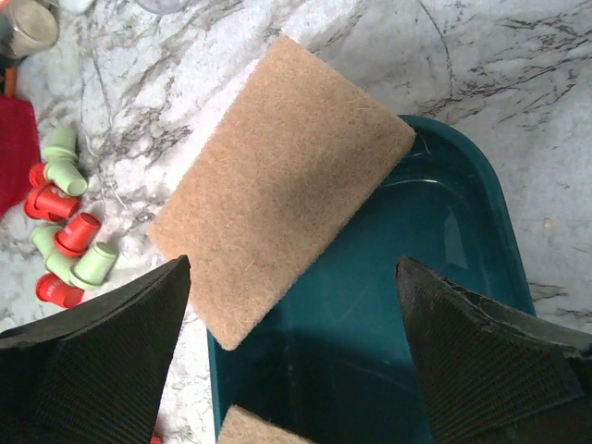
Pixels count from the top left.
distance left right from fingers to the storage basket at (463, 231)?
9.8 centimeters right.
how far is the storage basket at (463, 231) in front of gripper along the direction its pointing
4.4 centimeters.
